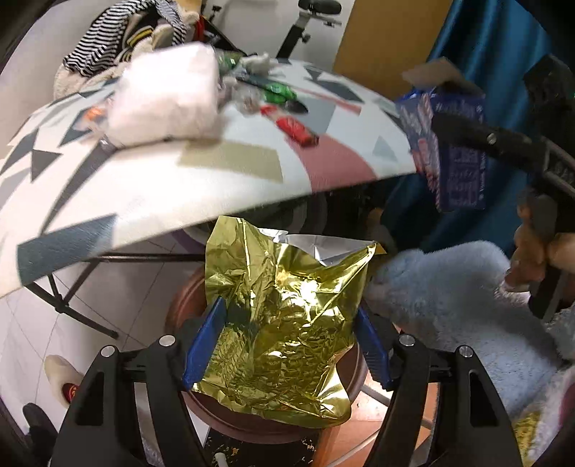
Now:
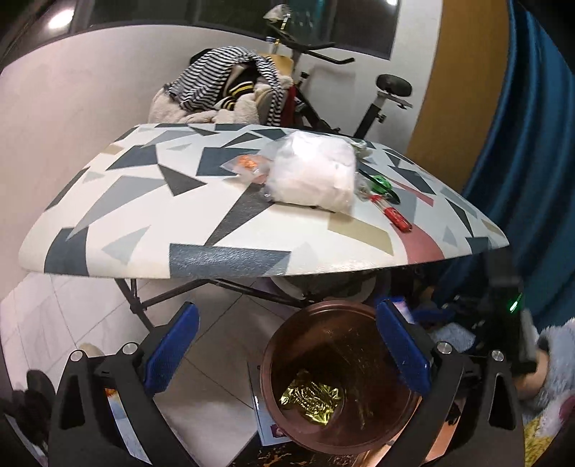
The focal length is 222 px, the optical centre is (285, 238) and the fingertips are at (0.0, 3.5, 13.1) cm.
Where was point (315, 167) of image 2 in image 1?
[153, 88]
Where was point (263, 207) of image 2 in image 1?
[105, 160]
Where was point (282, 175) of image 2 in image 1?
[113, 114]
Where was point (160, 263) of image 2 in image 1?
[9, 275]
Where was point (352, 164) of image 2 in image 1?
[209, 71]
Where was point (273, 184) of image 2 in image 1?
[107, 128]
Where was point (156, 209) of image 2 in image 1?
[15, 207]
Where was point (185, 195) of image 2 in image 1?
[40, 177]
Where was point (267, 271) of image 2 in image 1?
[92, 250]
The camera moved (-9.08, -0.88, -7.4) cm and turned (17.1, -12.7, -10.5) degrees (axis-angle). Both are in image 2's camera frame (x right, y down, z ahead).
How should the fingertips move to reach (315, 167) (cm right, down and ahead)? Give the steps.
In image 1: (153, 88)
Lens distortion: too large to triangulate
Estimated depth ≈ 25.1 cm
Right of the camera ≈ 3.5 cm
Down from the camera ≈ -8.5 cm
From the fingertips = (right, down, depth) - fingertips = (3.5, -8.5, 25.1) - (0.0, 3.5, 13.1) = (3.5, -12.0, 12.0) cm
Would the fingertips close on that exact spot? no
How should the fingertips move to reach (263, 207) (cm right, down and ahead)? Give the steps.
In image 1: (105, 160)
Lens distortion: too large to triangulate
Estimated depth ≈ 26.9 cm
Right of the camera = (x - centre x) × depth / focal length = (263 - 285) × 26.9 / 222 = -2.7 cm
Down from the camera = (y - centre y) × depth / focal length = (207 - 238) × 26.9 / 222 = -3.8 cm
From the fingertips = (right, down, depth) - fingertips = (-2.7, -3.8, 26.9) - (0.0, 3.5, 13.1) = (-2.7, -7.3, 13.8) cm
Would the fingertips close on that exact spot? no
